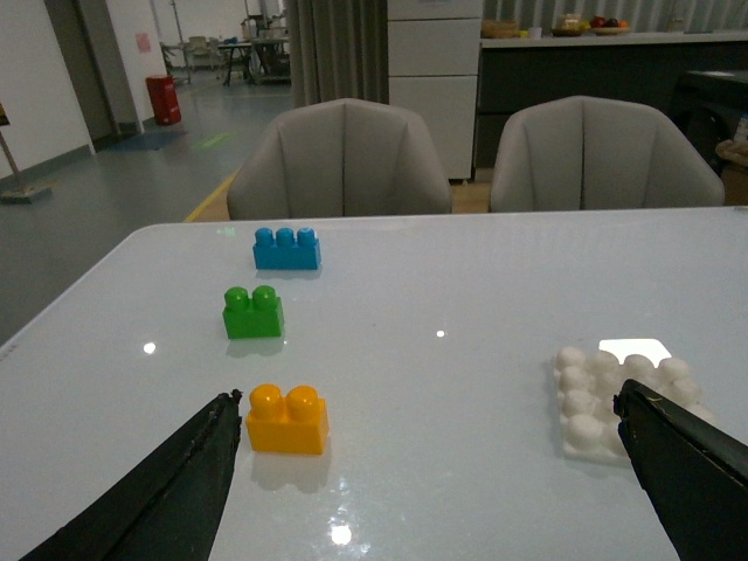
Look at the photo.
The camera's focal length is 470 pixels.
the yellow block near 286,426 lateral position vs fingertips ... 8.2 cm left.
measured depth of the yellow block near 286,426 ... 38.7 cm.
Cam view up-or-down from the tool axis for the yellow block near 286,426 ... Down.
